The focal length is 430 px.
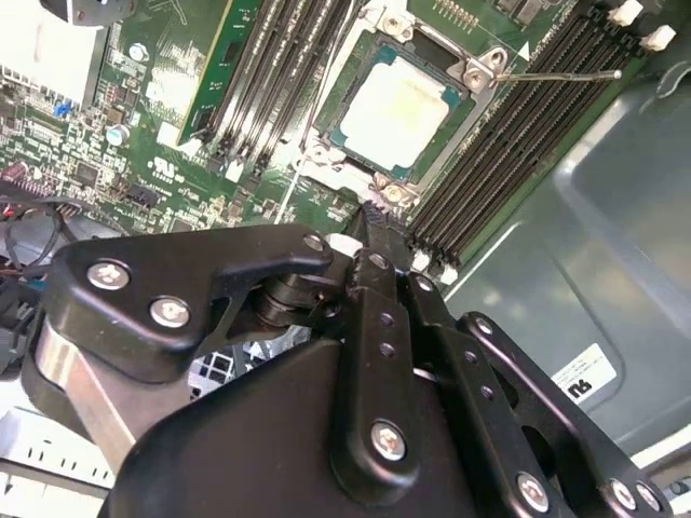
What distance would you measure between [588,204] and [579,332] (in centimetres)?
6.5

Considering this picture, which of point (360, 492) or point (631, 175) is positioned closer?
point (360, 492)

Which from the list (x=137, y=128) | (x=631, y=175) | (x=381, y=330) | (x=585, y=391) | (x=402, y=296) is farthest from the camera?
(x=137, y=128)

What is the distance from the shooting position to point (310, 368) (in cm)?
7.7

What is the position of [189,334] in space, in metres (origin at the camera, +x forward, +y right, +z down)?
(0.068, -0.024, 0.012)

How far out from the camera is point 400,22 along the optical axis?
0.189m

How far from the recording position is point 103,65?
0.675 ft

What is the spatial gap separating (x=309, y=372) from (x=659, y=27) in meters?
0.209

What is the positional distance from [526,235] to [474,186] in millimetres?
39

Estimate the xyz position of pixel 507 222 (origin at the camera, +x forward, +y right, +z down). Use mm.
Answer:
(246, 95, -20)

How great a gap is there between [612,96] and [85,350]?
0.242 metres

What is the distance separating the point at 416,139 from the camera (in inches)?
8.46

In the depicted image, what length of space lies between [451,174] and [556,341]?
0.327 ft

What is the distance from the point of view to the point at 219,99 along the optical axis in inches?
8.08

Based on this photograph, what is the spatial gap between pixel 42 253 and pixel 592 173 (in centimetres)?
31.1

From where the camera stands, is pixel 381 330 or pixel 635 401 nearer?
pixel 381 330

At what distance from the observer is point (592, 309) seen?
0.568ft

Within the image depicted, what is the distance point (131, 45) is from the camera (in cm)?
20.0

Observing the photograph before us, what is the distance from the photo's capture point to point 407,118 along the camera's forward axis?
20.9 cm

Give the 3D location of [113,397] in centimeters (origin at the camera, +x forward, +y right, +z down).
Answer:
(6.2, -3.4, 2.1)

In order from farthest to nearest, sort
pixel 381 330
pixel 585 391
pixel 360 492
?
pixel 585 391 > pixel 381 330 > pixel 360 492

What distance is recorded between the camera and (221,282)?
0.087 metres

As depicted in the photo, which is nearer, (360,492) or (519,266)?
(360,492)
